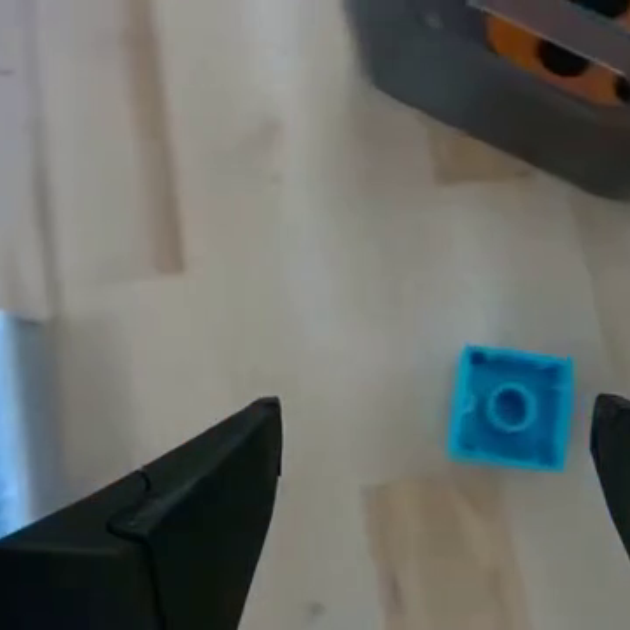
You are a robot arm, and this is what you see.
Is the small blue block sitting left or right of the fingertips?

right

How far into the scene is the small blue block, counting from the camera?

161 mm

